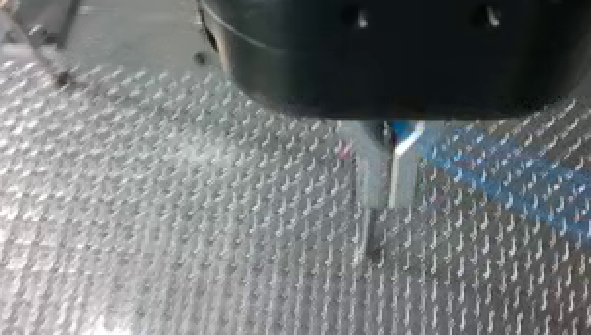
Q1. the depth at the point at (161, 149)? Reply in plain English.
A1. Close to 50.6 cm.

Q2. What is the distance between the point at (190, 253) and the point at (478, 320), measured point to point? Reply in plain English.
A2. I get 21.9 cm.

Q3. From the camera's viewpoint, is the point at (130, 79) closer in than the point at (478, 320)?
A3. No.

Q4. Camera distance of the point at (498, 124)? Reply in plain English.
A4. The camera is 50.0 cm from the point at (498, 124).

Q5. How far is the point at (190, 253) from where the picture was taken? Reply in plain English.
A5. 46.2 cm, roughly.

